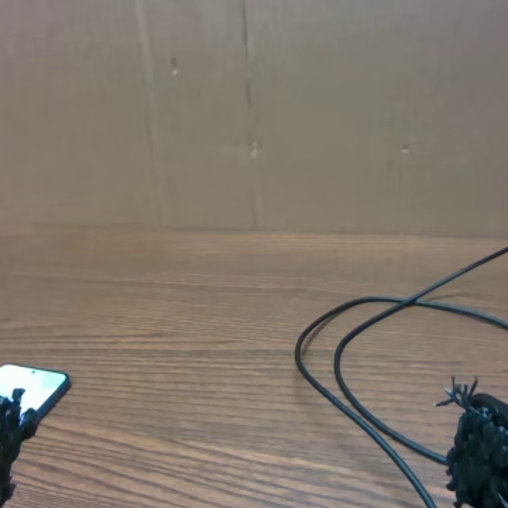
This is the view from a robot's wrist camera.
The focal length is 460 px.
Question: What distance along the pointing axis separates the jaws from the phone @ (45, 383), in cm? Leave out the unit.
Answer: 22.5

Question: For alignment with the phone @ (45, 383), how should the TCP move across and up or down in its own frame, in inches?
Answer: 6.4 to the left, 7.2 down

